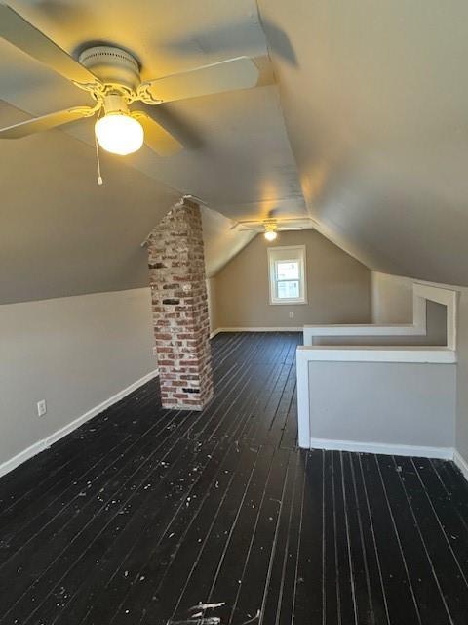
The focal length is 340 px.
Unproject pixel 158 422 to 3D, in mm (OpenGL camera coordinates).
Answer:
(-757, -1099, -3443)

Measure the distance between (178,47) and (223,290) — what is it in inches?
266

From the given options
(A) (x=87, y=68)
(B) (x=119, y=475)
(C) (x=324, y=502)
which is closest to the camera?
(A) (x=87, y=68)

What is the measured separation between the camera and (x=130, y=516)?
2.14 metres

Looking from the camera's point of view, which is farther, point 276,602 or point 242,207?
point 242,207

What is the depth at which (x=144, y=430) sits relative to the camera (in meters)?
3.29

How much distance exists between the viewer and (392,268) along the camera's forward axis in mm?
3469

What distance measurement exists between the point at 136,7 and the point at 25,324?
8.47ft

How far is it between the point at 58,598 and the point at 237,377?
3.26 metres

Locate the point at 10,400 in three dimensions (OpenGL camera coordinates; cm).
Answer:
(-178, -70, -273)

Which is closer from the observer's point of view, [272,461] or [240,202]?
[272,461]

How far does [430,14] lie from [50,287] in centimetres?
309

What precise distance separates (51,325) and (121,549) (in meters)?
2.02

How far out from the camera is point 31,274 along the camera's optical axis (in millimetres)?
2648

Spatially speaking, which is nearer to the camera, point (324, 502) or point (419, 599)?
point (419, 599)

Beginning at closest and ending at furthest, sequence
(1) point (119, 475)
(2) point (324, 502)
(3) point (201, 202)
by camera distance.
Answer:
(2) point (324, 502)
(1) point (119, 475)
(3) point (201, 202)

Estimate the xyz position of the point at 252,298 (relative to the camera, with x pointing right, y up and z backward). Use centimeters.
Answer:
(41, 32, -782)

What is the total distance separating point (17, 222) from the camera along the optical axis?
2.12 meters

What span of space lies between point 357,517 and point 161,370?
7.81 ft

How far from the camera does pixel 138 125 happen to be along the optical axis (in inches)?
48.4

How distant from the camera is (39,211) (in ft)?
7.16

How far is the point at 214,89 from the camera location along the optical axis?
3.94 ft

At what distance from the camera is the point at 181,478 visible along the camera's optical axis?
252 centimetres
